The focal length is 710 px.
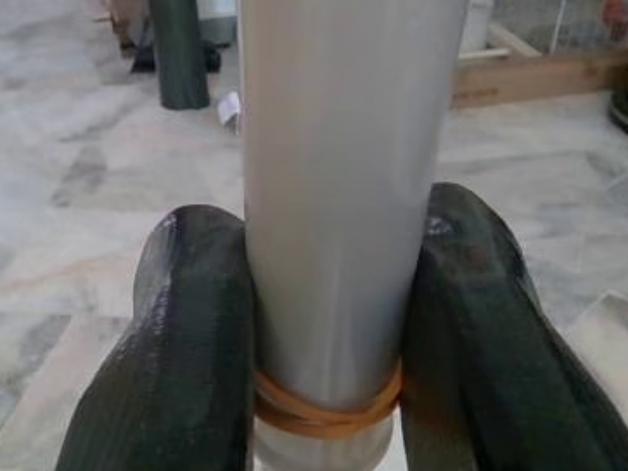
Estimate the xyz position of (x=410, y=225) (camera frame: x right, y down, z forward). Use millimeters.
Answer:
(11, -1, 79)

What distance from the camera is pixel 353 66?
6.3 centimetres

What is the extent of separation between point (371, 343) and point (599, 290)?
51.45 inches

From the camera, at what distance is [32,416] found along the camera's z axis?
1.04m

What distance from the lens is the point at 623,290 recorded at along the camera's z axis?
1.29m

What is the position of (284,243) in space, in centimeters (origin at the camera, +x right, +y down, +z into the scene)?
(-0.3, 0.1, 7.6)

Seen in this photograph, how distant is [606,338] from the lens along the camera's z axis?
3.926ft

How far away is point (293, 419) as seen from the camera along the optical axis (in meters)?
0.09

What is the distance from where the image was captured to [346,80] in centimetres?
6.4

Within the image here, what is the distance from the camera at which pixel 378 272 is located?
79 millimetres

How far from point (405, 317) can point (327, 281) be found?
0.047 feet

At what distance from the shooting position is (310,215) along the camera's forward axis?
7.3cm

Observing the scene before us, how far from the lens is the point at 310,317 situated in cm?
8.1

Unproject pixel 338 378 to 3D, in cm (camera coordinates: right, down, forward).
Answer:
(0.3, 1.7, 8.7)

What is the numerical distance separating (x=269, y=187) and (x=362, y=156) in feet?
0.04

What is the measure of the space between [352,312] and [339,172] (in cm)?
1.9
